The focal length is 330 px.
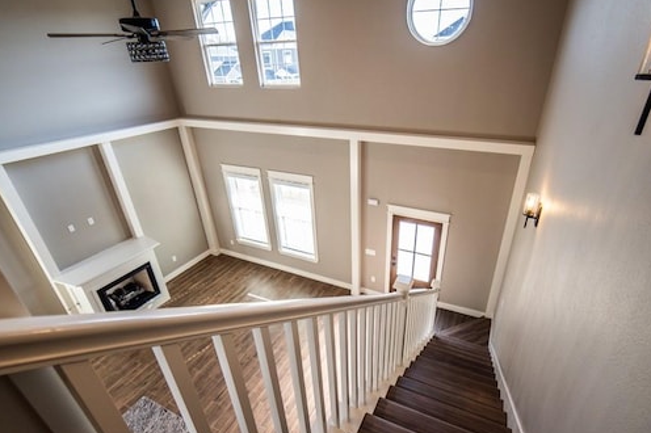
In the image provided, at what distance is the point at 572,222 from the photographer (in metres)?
1.90

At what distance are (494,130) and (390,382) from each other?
10.7 feet

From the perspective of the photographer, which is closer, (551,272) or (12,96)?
(551,272)

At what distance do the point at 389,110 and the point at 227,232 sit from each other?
4.34m

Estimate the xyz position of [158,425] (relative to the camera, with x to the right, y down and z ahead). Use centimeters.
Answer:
(-179, 229, 367)

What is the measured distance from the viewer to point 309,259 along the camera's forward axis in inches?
248

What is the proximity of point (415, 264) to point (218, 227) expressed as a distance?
4.26 metres

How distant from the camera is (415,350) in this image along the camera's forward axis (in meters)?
3.53

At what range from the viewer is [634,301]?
43.0 inches

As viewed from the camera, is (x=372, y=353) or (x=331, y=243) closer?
(x=372, y=353)

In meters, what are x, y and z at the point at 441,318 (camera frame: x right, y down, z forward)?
(1.95, 1.69, 5.20)

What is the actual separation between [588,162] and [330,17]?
3.80 metres

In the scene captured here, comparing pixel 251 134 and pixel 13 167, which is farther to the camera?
pixel 251 134

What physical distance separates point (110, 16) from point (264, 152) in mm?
2931

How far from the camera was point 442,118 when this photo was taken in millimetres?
4241

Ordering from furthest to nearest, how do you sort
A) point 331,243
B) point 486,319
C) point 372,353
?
point 331,243 > point 486,319 > point 372,353

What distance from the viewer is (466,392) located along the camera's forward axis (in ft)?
8.74

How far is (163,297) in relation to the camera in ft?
19.7

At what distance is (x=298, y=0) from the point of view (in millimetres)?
4571

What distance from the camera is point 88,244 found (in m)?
5.39

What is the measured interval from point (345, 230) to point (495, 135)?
274cm

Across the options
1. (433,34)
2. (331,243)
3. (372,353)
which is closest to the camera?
(372,353)

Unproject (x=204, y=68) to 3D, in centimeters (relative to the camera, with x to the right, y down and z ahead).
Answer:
(-203, -251, 587)
